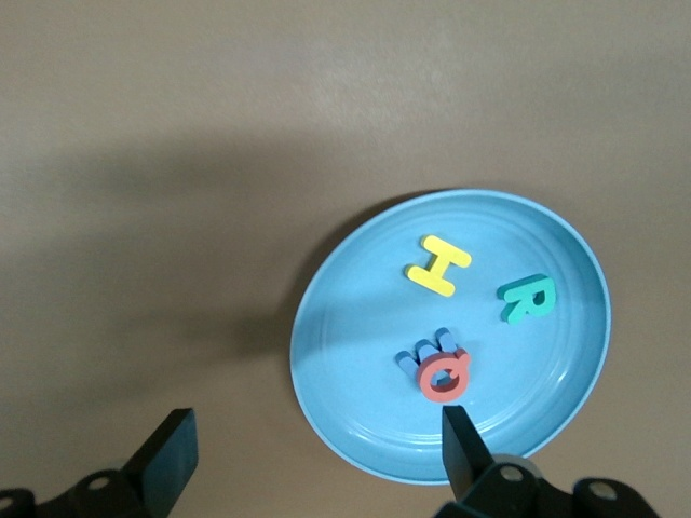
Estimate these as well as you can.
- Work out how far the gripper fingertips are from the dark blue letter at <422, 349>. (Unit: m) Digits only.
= 0.116
